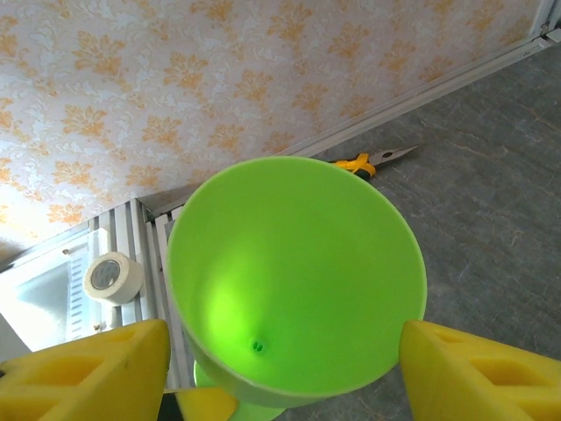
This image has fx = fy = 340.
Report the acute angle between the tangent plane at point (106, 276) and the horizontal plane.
about 7 deg

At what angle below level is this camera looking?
about 57 deg

